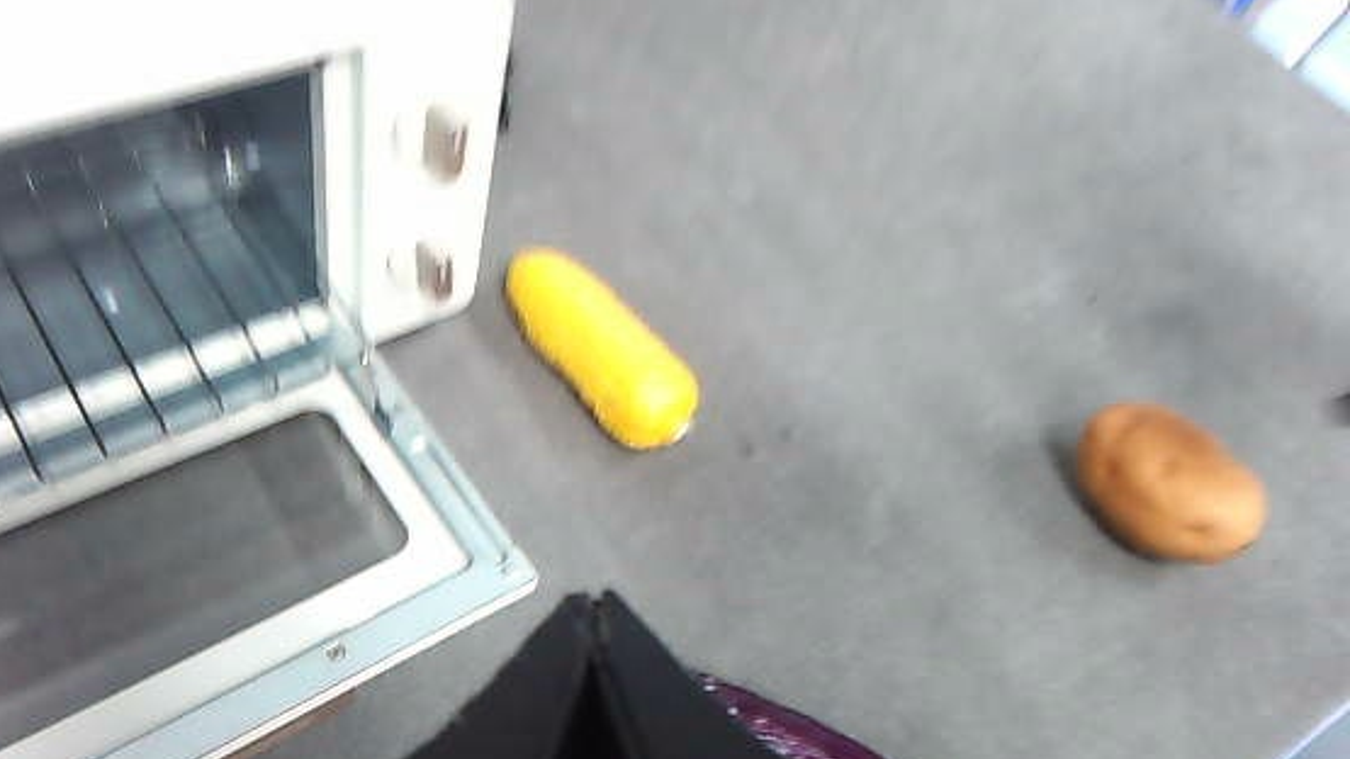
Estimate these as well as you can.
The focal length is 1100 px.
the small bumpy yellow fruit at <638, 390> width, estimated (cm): 4.8
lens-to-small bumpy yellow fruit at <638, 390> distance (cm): 53.7
